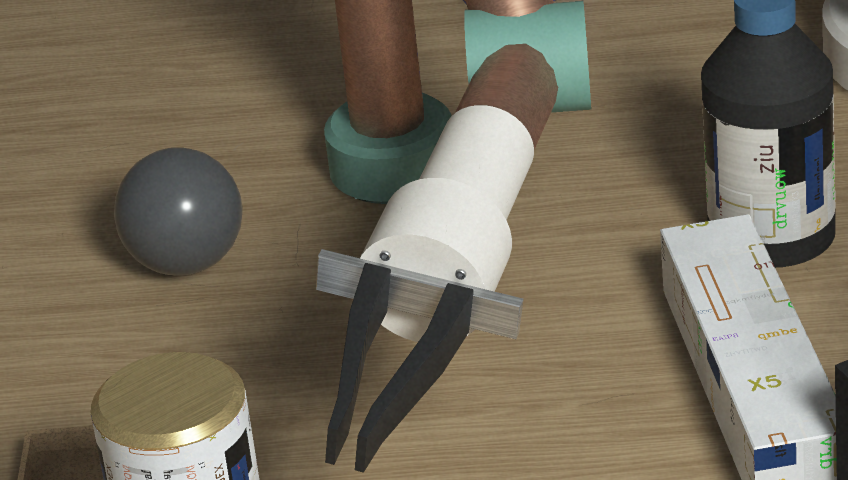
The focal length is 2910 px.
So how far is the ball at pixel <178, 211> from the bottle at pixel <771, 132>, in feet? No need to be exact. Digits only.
1
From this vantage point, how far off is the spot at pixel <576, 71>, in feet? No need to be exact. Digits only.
5
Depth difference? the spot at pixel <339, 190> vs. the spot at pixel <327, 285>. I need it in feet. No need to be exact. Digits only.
1
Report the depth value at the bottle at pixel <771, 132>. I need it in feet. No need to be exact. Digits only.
5
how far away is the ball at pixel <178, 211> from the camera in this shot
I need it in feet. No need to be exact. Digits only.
5
